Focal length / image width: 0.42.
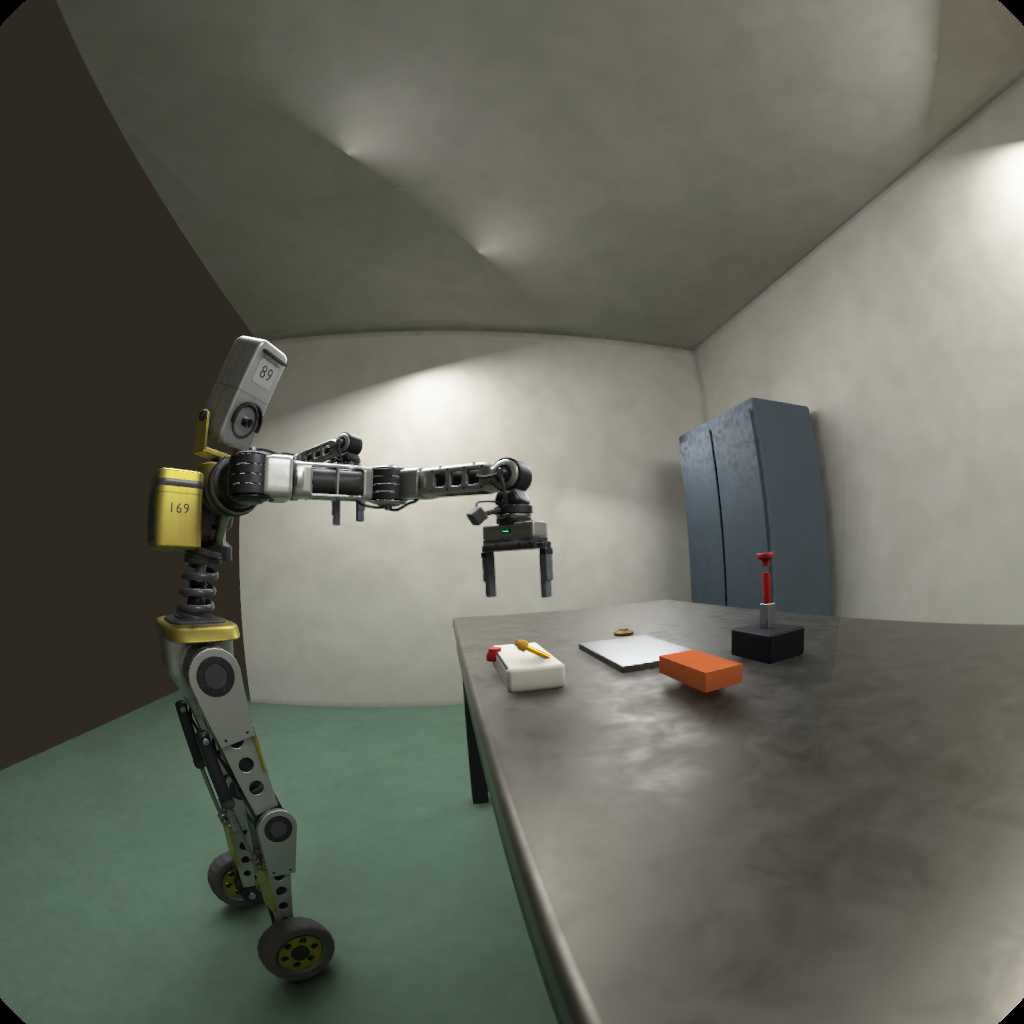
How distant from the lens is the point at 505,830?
29.5 cm

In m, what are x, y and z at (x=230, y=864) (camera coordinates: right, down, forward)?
(-0.807, 1.010, 0.725)

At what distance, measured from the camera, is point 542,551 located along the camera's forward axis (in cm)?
71.4

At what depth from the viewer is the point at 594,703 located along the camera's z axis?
1.915 feet

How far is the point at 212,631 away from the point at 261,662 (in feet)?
8.671

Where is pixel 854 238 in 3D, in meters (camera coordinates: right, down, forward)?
(2.143, -1.711, 1.648)

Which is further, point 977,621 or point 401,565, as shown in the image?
point 401,565

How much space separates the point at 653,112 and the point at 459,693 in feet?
12.395

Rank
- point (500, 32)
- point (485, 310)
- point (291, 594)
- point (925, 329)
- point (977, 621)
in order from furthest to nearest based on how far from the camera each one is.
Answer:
point (485, 310)
point (291, 594)
point (925, 329)
point (977, 621)
point (500, 32)

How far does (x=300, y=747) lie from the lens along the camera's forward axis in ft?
6.609

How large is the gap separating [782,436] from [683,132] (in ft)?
5.967

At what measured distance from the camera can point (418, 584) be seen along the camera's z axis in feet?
9.990

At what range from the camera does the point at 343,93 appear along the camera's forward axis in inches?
42.42

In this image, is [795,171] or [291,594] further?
[291,594]

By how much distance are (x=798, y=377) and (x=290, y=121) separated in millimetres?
3386

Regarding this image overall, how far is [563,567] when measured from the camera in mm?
3242

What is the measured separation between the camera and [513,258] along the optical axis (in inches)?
96.18

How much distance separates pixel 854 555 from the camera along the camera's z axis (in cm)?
203.9

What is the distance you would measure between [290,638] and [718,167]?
4.120m

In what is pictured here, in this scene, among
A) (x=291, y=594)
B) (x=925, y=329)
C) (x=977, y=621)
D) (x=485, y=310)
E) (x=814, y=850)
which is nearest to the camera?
(x=814, y=850)

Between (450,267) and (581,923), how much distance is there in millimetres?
3023

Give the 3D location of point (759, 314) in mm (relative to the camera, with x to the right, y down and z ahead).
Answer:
(1960, -1564, 2726)
